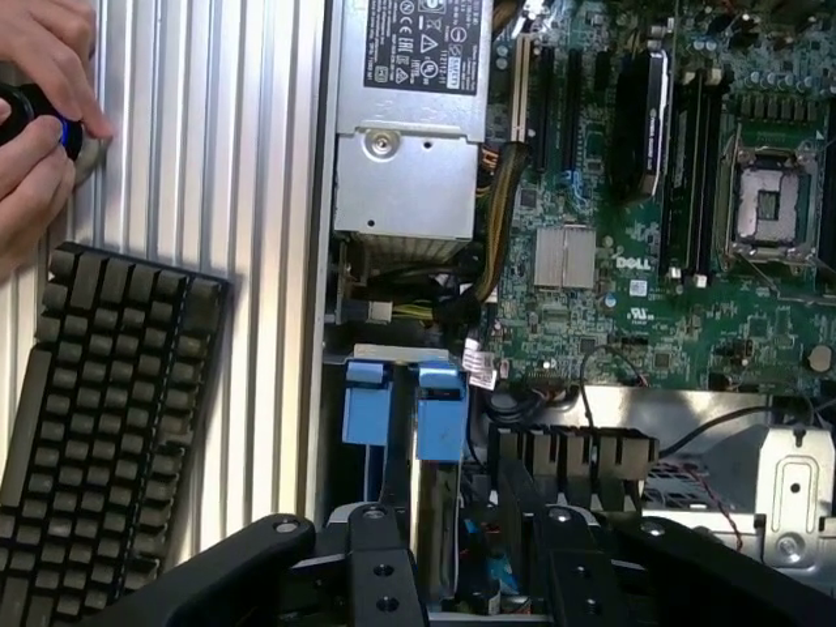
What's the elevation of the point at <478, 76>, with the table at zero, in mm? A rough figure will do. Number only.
167
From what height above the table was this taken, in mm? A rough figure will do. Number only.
400
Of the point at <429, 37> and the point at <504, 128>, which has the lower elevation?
point at <504, 128>
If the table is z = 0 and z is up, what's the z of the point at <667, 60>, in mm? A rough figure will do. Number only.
83
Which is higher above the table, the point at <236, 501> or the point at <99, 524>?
point at <99, 524>
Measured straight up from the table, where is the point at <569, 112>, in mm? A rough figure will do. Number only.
18
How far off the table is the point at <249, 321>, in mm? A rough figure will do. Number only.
0
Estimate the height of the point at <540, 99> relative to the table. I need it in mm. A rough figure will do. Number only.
20
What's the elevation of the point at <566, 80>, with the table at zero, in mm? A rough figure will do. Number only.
17
